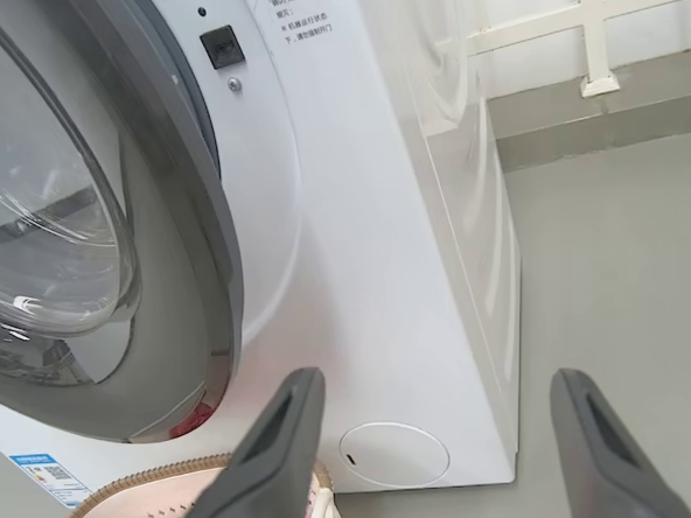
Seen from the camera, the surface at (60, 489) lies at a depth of 76 cm.
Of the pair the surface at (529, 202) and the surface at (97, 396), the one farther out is the surface at (529, 202).
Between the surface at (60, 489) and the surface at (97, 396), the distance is 35 cm.
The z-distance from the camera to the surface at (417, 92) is 43 cm.
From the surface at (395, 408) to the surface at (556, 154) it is 85 cm.
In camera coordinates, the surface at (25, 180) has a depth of 52 cm.
